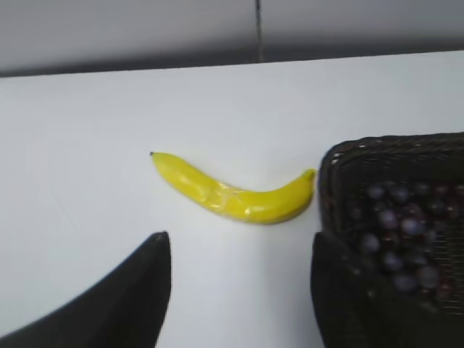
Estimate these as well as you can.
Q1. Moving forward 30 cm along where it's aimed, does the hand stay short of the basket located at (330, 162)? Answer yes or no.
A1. no

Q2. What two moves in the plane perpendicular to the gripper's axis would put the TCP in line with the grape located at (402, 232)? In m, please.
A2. 0.169 m right, 0.122 m down

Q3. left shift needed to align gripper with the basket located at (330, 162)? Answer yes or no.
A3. no

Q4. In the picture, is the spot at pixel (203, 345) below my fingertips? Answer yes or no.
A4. yes

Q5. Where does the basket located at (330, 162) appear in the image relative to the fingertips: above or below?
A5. above

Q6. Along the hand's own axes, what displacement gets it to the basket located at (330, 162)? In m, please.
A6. 0.086 m right, 0.042 m down, 0.208 m forward

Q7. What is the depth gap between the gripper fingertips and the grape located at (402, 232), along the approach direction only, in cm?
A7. 22.0 cm

